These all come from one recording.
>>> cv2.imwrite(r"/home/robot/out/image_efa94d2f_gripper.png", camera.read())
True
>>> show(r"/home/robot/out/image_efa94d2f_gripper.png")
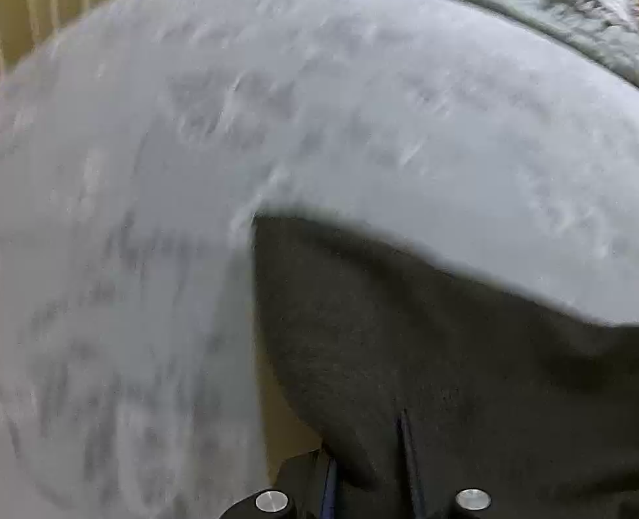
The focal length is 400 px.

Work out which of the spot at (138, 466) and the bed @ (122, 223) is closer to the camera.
the spot at (138, 466)
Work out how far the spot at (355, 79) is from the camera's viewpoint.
42 centimeters
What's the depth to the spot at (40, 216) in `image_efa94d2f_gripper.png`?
24 centimeters
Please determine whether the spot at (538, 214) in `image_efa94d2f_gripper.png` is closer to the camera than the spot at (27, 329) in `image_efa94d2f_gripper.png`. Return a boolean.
false
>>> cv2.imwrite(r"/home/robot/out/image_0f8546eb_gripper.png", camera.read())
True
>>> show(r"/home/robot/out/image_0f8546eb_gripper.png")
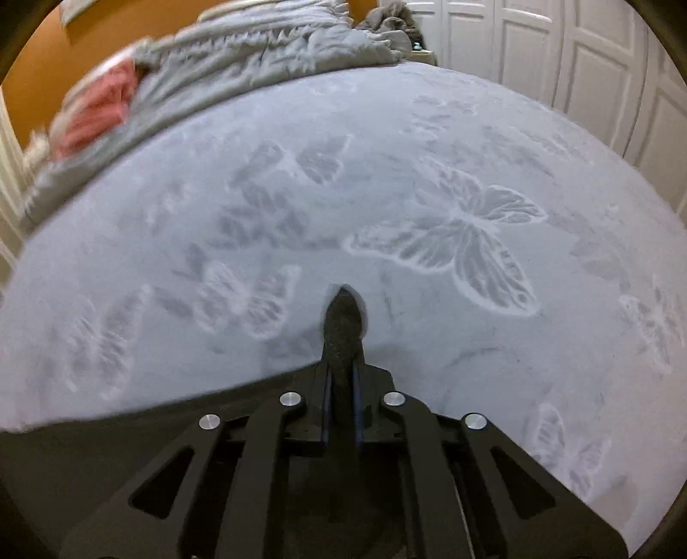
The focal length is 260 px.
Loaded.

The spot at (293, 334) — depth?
14 centimeters
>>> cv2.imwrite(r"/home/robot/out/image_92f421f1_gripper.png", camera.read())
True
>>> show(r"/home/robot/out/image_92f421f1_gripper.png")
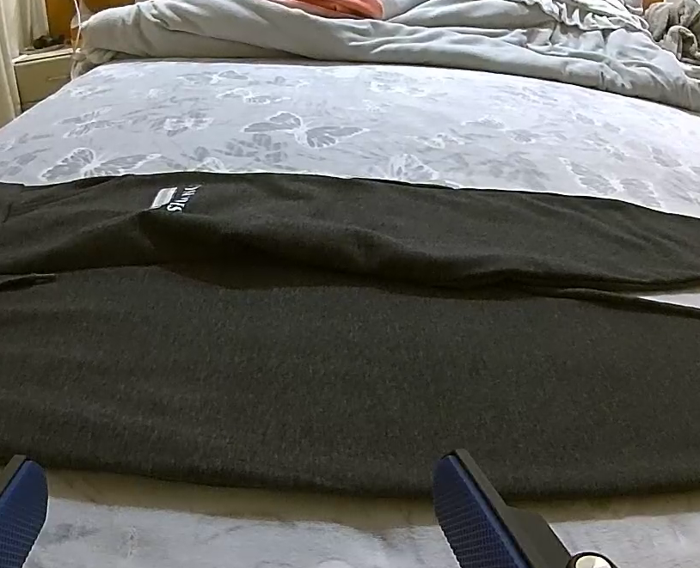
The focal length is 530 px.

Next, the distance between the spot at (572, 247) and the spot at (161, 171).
38 centimeters
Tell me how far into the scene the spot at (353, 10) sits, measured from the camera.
112 centimeters
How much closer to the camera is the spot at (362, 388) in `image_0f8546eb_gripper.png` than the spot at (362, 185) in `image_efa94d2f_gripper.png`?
22 centimeters
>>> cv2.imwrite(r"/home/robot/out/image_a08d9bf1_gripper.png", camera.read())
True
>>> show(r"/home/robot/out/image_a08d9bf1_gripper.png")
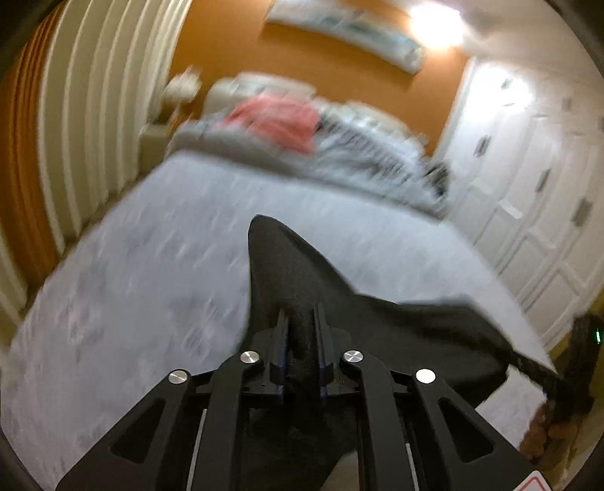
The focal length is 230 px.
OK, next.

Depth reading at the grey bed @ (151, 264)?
41 centimeters
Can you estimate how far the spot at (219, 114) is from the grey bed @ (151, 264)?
128 centimeters
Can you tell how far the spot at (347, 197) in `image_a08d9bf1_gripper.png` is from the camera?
107 centimeters
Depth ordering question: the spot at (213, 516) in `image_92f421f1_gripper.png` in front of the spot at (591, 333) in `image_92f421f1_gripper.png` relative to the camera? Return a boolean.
true
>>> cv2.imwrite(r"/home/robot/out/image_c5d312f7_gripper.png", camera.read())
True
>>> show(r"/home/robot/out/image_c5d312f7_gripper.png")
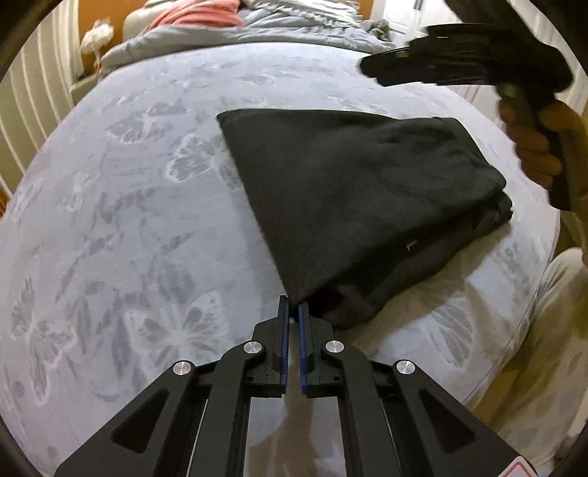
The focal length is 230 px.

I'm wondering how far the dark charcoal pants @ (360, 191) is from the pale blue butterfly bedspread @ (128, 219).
19 centimeters
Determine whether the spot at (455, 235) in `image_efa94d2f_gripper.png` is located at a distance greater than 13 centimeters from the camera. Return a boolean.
true
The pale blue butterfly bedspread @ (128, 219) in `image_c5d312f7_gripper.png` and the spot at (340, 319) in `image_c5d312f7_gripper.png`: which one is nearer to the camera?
the spot at (340, 319) in `image_c5d312f7_gripper.png`
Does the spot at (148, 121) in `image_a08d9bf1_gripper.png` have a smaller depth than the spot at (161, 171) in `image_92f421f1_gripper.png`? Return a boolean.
false
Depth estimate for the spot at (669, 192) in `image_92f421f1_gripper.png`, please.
56 centimeters
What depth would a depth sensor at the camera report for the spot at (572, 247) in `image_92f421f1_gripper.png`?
41 centimeters
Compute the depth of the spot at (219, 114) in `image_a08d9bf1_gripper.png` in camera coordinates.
126 centimeters
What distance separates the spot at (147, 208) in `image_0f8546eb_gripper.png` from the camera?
24 centimeters
